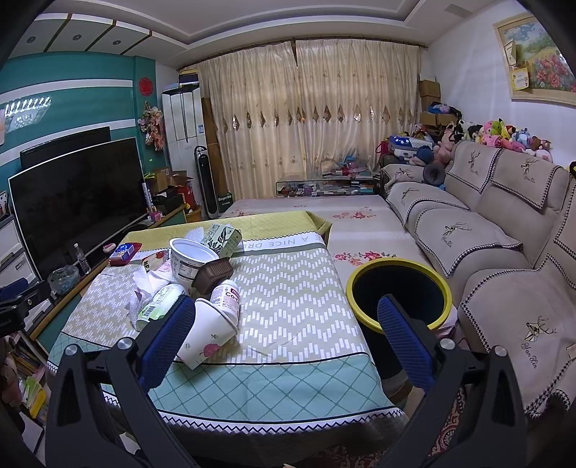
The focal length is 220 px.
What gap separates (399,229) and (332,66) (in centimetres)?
222.2

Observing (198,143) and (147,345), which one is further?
(198,143)

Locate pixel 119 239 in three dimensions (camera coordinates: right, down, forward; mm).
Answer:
(-1474, 24, 1559)

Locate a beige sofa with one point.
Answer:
(504,245)

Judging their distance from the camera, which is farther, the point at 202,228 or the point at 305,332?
the point at 202,228

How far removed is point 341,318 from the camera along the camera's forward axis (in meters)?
0.307

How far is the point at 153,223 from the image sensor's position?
6.109 feet

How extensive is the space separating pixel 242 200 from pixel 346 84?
2125 mm

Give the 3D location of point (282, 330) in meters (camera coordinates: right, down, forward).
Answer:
(-0.005, 0.134, 0.297)

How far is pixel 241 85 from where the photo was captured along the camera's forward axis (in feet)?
8.113

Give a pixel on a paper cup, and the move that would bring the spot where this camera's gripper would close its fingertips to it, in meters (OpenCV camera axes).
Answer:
[209, 335], offset (-0.096, 0.086, 0.115)

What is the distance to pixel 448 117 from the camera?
1658 mm

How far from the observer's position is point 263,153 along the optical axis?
114.01 inches

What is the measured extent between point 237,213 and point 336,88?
80.27 inches

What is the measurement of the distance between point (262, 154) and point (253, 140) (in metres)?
0.233

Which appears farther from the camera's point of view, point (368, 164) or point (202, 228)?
point (368, 164)

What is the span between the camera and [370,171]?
8.623ft

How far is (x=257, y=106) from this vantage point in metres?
2.602

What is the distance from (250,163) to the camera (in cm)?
295.8
